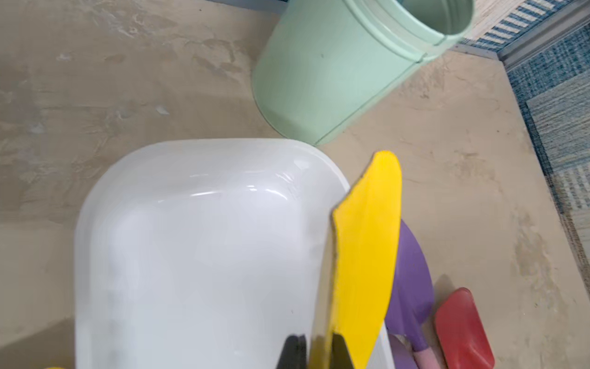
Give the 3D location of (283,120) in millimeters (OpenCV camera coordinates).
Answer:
(-9, -53, 275)

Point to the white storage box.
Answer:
[193, 264]

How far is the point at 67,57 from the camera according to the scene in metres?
0.233

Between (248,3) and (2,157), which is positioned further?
(248,3)

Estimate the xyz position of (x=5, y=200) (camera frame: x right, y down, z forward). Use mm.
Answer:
(-171, 9, 198)

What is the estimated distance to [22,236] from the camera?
19.5 centimetres

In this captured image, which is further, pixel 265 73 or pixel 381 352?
pixel 265 73

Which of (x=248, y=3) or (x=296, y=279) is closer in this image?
(x=296, y=279)

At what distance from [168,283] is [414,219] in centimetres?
25.0

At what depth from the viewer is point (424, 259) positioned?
0.317m

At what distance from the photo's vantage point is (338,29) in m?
0.185

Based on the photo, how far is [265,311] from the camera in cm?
23.8

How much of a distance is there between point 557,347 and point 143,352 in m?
0.471

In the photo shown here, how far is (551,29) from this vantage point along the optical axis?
0.489 meters

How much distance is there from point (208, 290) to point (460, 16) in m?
0.247

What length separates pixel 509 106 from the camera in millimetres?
496

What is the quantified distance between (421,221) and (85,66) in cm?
33.5

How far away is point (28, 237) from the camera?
0.643ft
